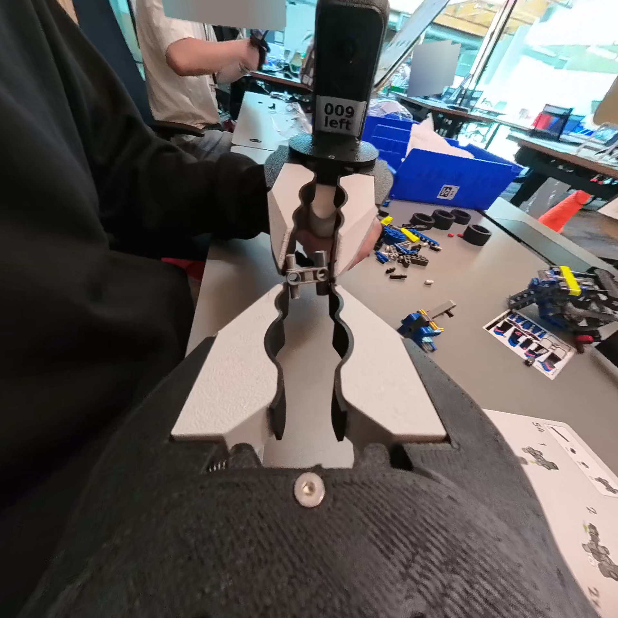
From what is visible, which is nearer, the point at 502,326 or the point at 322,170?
the point at 322,170

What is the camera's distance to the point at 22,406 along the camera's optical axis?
0.13 meters

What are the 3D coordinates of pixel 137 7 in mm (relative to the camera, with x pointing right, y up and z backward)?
(-550, 966, -831)

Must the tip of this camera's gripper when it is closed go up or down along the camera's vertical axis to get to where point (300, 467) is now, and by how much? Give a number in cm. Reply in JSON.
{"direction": "down", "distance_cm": 11.8}

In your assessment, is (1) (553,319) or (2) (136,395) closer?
(2) (136,395)

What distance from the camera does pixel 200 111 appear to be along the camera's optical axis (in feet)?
3.40

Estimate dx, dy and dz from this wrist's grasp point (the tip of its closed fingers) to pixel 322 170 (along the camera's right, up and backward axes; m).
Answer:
(0.011, 0.094, -0.050)

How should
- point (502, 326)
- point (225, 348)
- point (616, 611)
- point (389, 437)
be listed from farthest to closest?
1. point (502, 326)
2. point (616, 611)
3. point (225, 348)
4. point (389, 437)

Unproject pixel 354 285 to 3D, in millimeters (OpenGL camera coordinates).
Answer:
(57, 30, -324)

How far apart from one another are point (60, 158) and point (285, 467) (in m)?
0.25

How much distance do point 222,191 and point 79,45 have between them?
17.5 centimetres

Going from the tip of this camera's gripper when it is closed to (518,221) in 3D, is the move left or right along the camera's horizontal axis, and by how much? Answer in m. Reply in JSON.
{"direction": "right", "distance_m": 0.499}

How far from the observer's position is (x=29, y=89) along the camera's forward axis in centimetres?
16.6

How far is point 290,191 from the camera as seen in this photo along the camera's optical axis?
16.8 cm

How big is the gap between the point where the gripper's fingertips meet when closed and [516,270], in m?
0.45

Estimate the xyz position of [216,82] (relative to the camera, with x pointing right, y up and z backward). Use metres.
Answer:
(-0.372, 0.909, -1.040)

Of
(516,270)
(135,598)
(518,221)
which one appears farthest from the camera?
(518,221)

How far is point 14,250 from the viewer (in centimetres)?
13.6

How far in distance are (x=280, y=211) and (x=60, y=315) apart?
14.0cm

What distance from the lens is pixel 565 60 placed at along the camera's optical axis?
3.98m

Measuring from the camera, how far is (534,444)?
203 mm

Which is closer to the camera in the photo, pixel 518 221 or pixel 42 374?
pixel 42 374

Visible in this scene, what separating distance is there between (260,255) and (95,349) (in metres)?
0.21

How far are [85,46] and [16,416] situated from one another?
1.104 feet

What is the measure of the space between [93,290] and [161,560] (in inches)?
7.37

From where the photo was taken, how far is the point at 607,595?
0.14 meters

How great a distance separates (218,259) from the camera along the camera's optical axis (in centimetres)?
31.1
